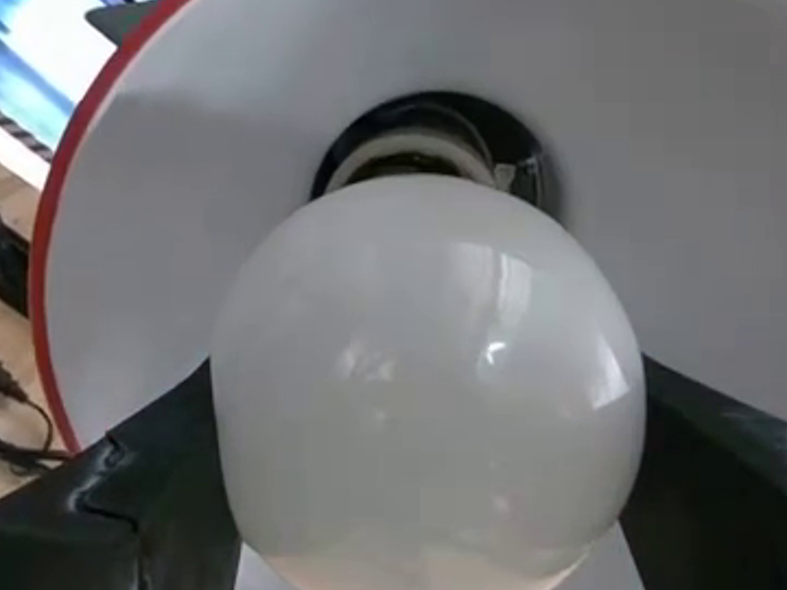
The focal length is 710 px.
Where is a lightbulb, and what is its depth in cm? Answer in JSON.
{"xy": [429, 396], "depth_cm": 7.7}
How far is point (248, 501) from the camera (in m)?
0.081
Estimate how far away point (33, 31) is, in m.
2.923
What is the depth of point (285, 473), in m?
0.078
